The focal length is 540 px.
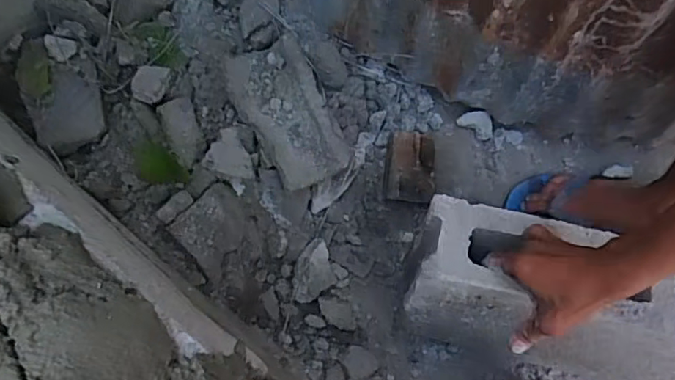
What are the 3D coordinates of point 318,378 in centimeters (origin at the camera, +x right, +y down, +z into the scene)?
(-2.5, 24.5, 70.0)

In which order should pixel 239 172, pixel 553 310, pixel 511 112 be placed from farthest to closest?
pixel 511 112
pixel 239 172
pixel 553 310

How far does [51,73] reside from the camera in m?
0.74

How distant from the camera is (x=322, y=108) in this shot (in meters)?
0.72

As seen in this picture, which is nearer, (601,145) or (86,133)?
(86,133)

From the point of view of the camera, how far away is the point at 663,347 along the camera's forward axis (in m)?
0.57

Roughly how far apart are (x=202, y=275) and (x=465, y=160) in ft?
1.36

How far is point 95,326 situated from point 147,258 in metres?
0.46

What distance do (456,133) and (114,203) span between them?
49.3 centimetres

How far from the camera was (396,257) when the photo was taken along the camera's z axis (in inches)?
30.17

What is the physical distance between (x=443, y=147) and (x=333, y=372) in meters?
0.36

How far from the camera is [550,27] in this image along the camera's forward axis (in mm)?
637

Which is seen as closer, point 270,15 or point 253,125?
point 253,125

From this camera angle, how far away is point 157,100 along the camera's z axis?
2.367 feet

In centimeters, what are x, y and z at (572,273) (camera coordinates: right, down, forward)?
(20.4, 7.3, 46.7)

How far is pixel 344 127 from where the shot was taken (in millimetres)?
782

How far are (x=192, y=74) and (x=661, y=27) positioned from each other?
58.3cm

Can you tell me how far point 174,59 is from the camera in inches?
30.29

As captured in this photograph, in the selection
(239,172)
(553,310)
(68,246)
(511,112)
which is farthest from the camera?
(511,112)

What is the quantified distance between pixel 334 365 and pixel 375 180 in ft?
0.88

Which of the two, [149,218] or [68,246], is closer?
[68,246]

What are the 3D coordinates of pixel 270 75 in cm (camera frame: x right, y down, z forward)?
(-8.9, -15.1, 71.9)

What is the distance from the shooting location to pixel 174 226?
0.69 m
